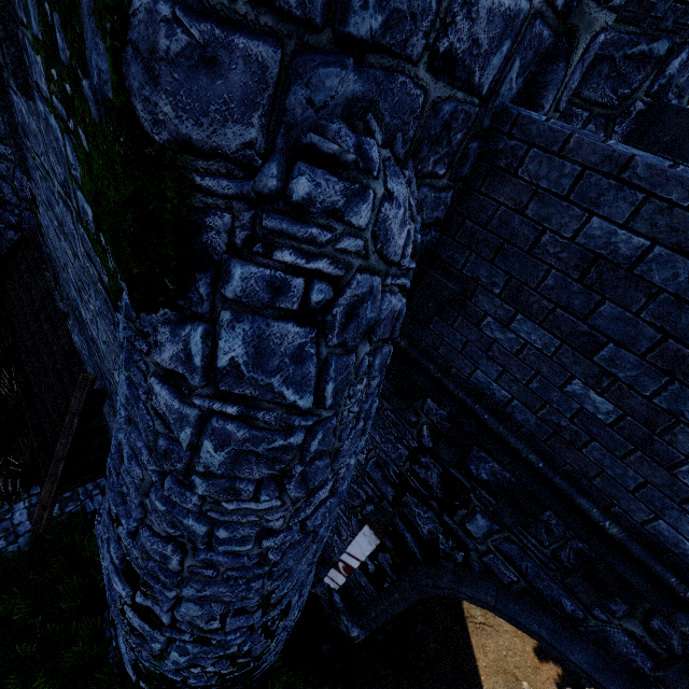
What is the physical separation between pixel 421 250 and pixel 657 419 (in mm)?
2451

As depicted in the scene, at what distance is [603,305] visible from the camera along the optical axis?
9.07 feet

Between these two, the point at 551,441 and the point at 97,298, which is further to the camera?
the point at 97,298

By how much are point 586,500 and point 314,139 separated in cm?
377

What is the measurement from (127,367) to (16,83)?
3.03 metres

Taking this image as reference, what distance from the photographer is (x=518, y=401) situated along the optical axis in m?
3.49

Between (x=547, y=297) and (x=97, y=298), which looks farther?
(x=97, y=298)

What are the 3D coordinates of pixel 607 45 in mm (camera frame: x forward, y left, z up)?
(4902, -3746, 4251)

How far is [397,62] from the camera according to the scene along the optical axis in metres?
2.03

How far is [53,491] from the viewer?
15.7 ft

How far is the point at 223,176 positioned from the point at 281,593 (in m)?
4.98

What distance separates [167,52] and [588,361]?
3.48 m

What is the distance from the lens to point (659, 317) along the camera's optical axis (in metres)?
2.54

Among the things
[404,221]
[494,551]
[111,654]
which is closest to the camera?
[404,221]

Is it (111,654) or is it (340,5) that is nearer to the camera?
(340,5)

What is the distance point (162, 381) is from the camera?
2.50 metres

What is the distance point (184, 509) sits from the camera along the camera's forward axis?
314 centimetres

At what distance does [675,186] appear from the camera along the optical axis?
2.30 meters

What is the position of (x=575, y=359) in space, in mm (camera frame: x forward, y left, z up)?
(3010, -2017, -127)

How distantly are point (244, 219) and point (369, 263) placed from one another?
0.84m

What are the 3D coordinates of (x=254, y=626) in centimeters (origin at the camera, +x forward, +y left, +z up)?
(463, 121, -379)

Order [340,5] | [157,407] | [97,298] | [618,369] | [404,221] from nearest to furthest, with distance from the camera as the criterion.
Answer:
[340,5]
[404,221]
[157,407]
[618,369]
[97,298]

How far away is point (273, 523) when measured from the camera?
330 centimetres
